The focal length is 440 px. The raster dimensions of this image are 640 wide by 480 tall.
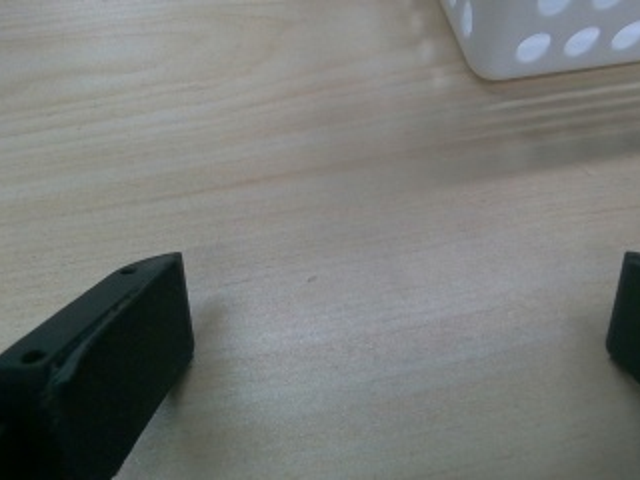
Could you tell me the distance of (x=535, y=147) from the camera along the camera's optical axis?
0.389 ft

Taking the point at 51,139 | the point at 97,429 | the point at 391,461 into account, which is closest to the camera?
the point at 97,429

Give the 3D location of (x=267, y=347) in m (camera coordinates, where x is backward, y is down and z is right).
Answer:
(-0.099, 0.024, -0.012)

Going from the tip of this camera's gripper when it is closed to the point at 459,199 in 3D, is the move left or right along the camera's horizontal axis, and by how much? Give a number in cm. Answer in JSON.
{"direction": "right", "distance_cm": 1.8}

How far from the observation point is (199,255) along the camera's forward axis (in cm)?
11.1

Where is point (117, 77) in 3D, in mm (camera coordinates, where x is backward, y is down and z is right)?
(-144, -52, -64)

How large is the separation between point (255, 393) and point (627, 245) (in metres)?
0.097

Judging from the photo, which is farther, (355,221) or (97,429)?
(355,221)

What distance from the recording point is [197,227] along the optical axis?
115 mm

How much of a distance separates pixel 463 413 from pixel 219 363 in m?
0.054

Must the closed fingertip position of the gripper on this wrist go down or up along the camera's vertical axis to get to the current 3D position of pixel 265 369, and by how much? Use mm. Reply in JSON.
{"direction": "down", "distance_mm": 21}

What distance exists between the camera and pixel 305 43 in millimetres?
146

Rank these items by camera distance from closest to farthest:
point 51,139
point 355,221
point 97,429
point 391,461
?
point 97,429 < point 391,461 < point 355,221 < point 51,139

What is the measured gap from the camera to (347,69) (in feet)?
0.453

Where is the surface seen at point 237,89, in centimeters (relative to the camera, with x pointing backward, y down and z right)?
(-13.7, -4.7, -2.5)

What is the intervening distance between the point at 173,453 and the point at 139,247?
5.0 cm

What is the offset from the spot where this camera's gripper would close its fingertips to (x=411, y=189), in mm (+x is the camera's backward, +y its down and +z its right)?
(-3, -21, 5)

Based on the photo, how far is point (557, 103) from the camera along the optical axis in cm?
12.5

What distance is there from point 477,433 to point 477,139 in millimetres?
78

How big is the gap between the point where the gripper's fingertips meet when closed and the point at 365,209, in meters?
0.017

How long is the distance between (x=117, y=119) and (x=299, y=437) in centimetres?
10.6

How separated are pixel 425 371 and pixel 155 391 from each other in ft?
0.176

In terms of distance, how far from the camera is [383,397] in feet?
0.299

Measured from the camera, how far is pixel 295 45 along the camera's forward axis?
14.5 centimetres

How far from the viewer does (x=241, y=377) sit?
9.6cm
